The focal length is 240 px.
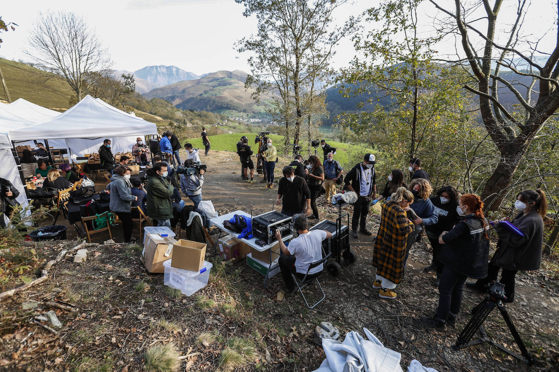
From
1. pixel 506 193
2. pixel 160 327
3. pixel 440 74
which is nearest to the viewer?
pixel 160 327

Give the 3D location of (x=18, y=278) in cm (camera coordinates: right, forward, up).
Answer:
(-317, 286, -112)

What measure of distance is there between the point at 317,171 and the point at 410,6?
5.32 m

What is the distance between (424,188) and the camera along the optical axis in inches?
150

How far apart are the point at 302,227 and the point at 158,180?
121 inches

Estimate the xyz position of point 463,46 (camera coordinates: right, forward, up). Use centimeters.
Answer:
(532, 682, 403)

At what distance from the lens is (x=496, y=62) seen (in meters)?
5.79

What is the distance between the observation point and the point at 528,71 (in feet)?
20.2

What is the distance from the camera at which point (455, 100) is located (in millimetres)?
6613

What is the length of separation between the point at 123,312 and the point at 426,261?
528cm

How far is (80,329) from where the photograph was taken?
8.04 feet

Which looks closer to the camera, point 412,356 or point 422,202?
point 412,356

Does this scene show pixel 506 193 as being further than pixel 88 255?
Yes

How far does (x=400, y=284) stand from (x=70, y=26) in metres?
32.6

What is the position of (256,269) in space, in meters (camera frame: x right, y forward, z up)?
(-0.42, 4.35, -1.55)

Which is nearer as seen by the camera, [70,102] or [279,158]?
[279,158]

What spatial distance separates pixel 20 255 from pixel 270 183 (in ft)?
22.7

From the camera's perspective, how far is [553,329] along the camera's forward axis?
3.26 metres

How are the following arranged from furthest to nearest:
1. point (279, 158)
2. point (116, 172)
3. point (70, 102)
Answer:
1. point (70, 102)
2. point (279, 158)
3. point (116, 172)

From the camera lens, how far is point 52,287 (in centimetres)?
290

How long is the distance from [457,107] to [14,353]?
10019 millimetres

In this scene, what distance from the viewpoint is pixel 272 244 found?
3.88 m

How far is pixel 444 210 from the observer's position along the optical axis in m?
3.82
